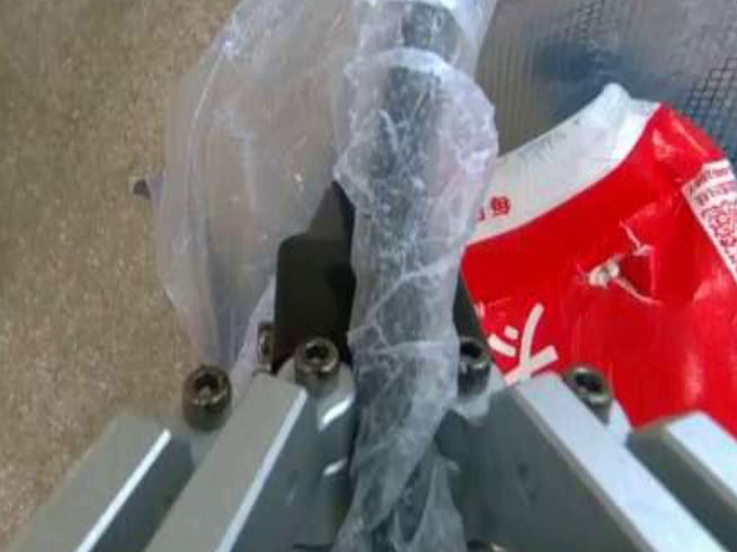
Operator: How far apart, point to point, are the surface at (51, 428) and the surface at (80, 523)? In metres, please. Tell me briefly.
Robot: The distance is about 0.325 metres.
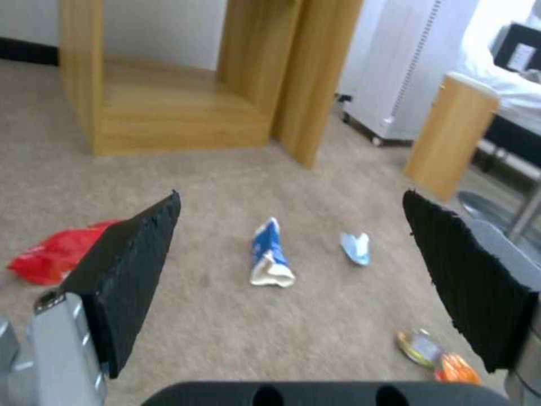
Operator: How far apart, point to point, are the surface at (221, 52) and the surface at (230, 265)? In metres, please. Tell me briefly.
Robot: The distance is about 0.794 metres.
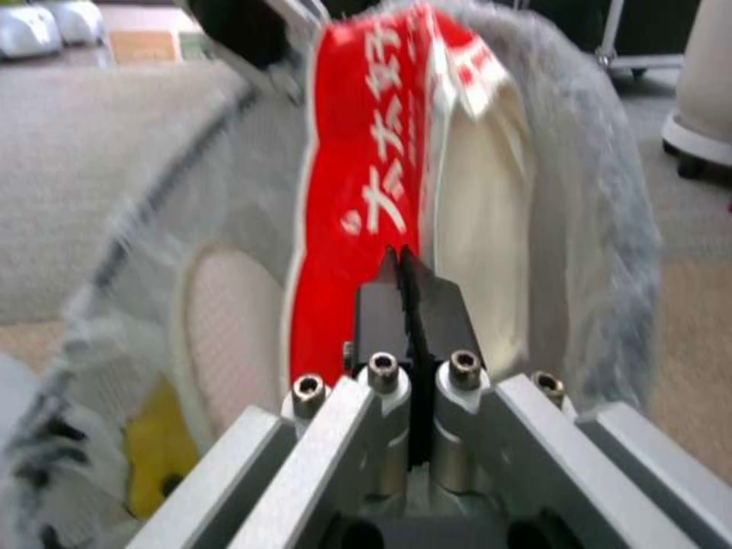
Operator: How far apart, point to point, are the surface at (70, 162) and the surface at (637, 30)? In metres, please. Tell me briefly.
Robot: The distance is about 2.248 metres.
